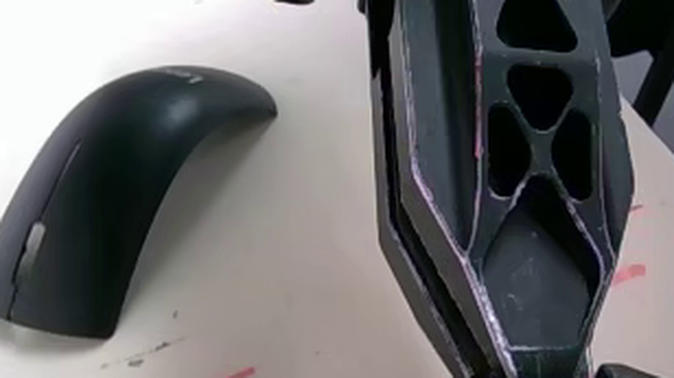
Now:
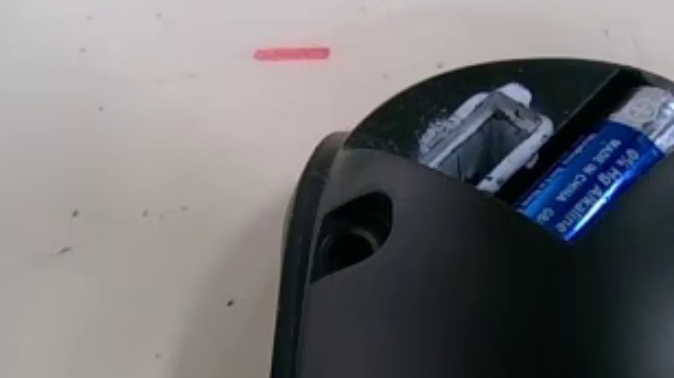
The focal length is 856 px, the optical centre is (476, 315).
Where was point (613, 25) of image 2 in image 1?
hidden
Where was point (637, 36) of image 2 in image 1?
hidden
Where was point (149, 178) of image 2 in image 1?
out of view
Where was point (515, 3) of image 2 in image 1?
[349, 299]
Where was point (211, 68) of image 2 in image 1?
out of view
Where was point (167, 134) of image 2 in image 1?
out of view
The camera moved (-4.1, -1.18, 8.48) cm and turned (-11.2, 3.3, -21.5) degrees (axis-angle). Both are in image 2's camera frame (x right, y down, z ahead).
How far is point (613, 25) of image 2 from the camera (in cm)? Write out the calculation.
Match in image 1: hidden, so can't triangulate
Estimated depth ≈ 13.6 cm
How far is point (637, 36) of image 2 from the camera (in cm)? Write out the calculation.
Match in image 1: hidden, so can't triangulate
Estimated depth ≈ 13.6 cm
